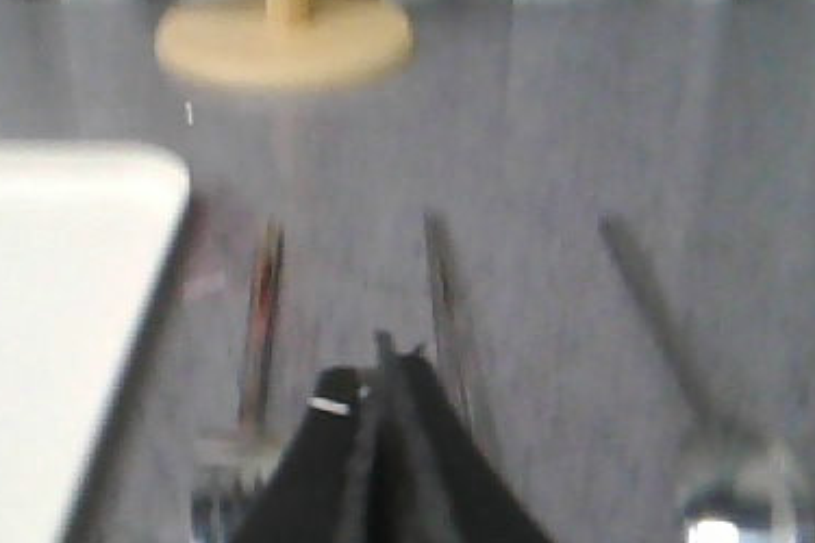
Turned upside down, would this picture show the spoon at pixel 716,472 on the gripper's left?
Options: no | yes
yes
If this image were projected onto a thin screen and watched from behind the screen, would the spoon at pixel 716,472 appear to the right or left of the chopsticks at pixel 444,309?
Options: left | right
left
